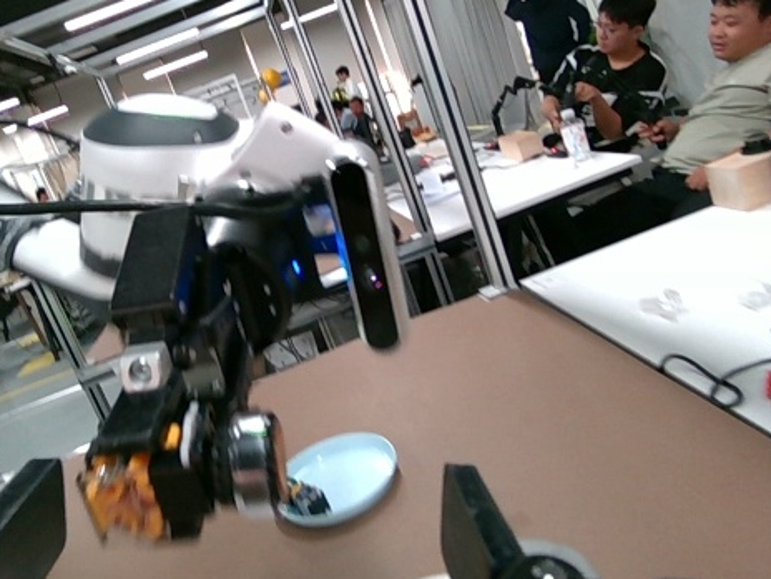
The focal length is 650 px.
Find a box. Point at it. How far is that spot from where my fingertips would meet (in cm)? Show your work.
Where the fingertips would meet: pixel (259, 476), depth ≈ 16.4 cm
Box: pixel (746, 182), depth ≈ 131.2 cm
Forward = object depth - fingertip depth = 131.2 - 16.4 = 114.8 cm
Right of the fingertips ≈ 92.8 cm
Down from the fingertips ≈ -18.3 cm
Straight-line distance = sqrt(forward^2 + right^2 + down^2) = sqrt(114.8^2 + 92.8^2 + (-18.3)^2) = 148.7 cm
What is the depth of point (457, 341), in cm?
123.0
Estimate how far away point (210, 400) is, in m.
0.31
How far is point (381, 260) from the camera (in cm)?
32.7
